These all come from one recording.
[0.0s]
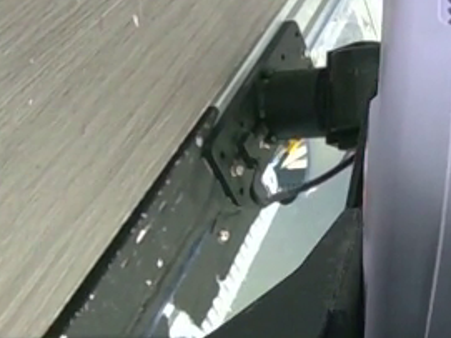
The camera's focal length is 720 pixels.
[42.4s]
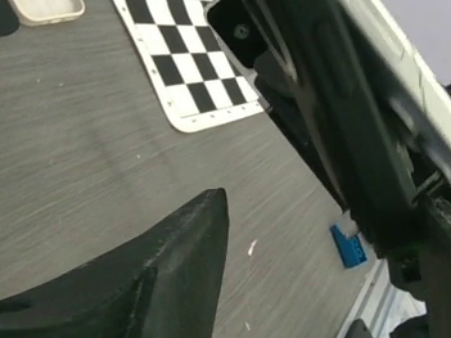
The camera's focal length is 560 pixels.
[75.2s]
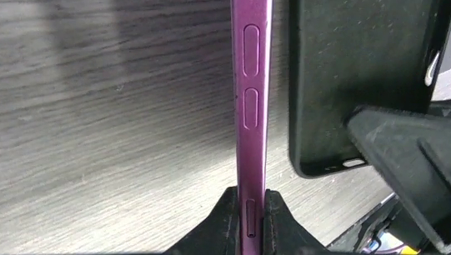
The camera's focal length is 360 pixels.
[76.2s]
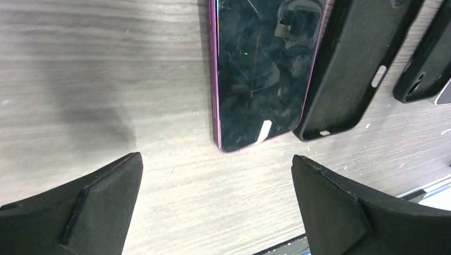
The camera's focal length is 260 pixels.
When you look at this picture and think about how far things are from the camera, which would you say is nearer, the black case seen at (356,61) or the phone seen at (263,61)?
the phone
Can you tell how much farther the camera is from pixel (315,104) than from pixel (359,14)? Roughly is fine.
4cm
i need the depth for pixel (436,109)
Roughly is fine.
34cm
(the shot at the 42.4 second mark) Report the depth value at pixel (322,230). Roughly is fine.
75cm
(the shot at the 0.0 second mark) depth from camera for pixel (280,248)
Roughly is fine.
69cm
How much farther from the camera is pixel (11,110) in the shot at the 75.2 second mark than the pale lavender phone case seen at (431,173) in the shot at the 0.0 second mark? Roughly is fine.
4cm
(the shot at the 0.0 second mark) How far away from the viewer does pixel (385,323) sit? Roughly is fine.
8cm
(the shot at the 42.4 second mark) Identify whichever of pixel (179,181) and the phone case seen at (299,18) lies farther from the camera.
pixel (179,181)
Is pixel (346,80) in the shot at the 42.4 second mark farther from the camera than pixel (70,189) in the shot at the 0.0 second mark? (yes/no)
no
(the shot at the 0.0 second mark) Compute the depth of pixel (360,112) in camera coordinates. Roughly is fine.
58cm
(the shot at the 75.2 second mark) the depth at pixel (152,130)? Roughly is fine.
14cm
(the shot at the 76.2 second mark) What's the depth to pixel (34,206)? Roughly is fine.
7cm
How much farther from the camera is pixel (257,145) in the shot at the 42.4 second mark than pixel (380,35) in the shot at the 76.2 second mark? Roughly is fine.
51cm
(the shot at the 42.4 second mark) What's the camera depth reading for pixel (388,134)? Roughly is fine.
13cm
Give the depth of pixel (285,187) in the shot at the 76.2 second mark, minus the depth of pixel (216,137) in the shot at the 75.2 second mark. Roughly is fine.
10cm
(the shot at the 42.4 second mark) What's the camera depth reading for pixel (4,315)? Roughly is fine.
7cm
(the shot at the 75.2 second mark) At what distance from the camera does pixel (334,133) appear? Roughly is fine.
19cm
